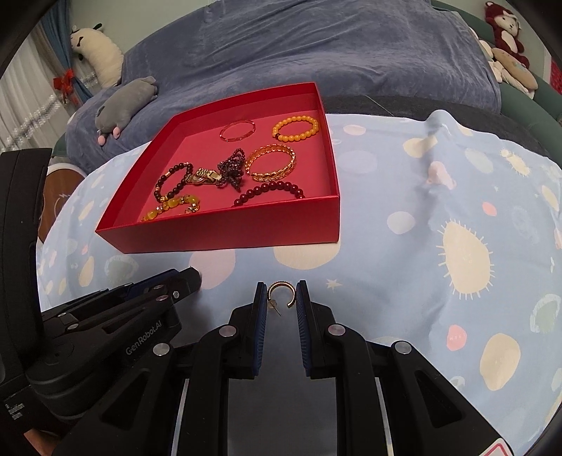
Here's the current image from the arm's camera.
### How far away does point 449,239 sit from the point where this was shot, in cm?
13 cm

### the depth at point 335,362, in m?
0.06 m

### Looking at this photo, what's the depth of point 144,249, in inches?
8 in

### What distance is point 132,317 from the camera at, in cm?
8 cm

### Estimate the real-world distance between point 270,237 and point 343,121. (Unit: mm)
207 mm

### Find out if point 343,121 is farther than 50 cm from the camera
no

